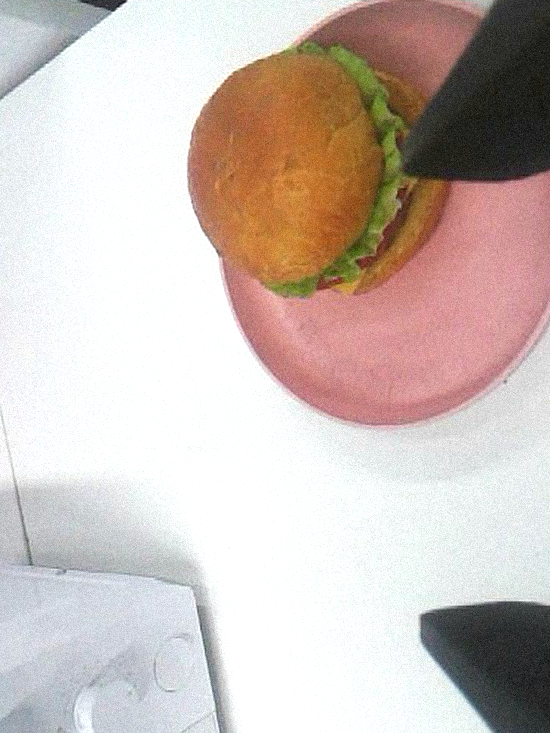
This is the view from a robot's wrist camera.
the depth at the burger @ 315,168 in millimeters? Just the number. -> 322
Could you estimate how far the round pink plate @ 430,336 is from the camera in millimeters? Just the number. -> 389
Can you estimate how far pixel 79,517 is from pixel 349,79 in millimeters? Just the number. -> 435
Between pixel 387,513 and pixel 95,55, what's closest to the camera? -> pixel 387,513
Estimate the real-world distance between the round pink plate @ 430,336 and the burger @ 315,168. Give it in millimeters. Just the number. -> 116
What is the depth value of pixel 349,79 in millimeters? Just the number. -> 335
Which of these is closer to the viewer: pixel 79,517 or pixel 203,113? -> pixel 203,113
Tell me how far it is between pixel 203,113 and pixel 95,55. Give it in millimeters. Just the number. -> 252
